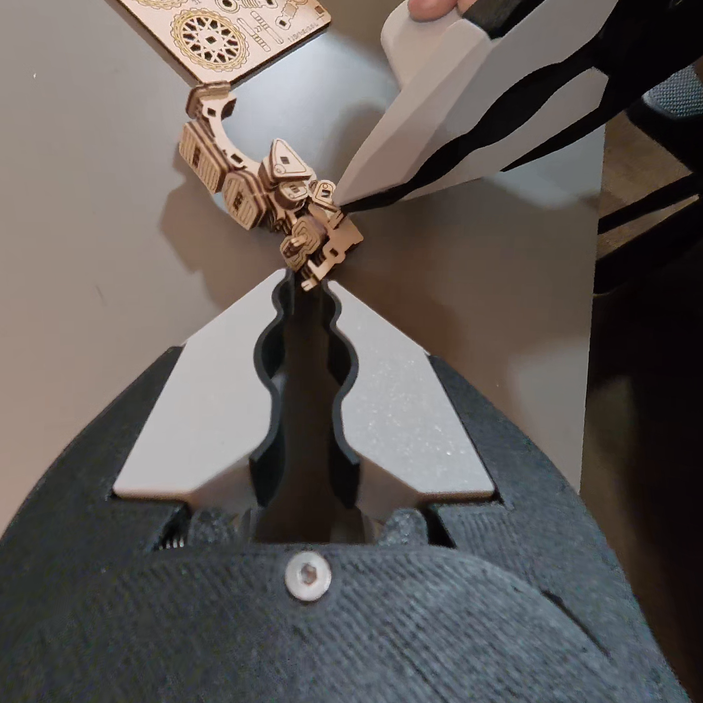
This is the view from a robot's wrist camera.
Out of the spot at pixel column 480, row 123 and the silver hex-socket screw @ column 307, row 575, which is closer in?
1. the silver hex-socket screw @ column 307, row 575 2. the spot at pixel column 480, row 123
1
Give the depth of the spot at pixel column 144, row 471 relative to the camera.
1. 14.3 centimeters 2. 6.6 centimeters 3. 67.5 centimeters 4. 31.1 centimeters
2
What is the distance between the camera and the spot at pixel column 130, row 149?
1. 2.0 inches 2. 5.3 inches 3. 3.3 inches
2
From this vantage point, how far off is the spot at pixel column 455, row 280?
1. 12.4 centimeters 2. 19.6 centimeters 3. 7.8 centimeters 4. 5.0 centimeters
2
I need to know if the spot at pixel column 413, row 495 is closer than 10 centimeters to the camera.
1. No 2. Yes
2
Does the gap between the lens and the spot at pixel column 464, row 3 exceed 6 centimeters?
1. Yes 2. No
1
